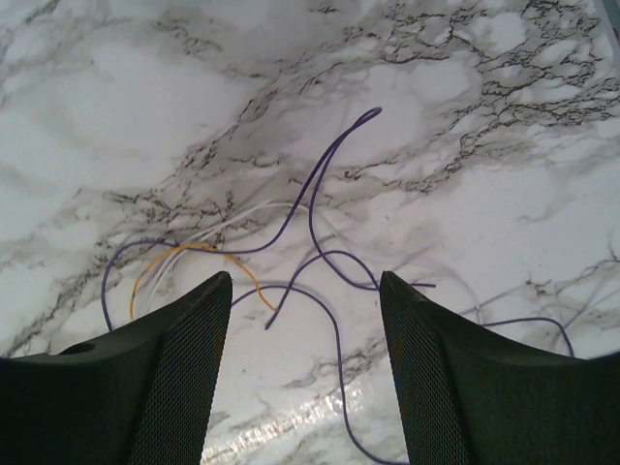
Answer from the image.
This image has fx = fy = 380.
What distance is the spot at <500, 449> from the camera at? Relative to the camera, the spot at <500, 449> sits at a depth of 6.3 cm.
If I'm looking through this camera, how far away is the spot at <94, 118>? From where the picture was taken, the spot at <94, 118> is about 22.2 cm away.
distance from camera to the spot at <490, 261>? The depth of the spot at <490, 261> is 22.8 cm.
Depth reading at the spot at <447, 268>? The spot at <447, 268> appears at a camera distance of 22.9 cm.
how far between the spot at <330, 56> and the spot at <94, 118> As the crow flies, the spot at <330, 56> to the spot at <94, 118> is 14.3 cm.
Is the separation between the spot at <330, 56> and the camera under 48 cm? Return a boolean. true
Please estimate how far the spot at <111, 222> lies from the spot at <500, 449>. The vector from the spot at <111, 222> to the spot at <500, 449> has a length of 22.9 cm.
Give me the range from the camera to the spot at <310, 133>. The spot at <310, 133> has a depth from the camera of 22.2 cm.
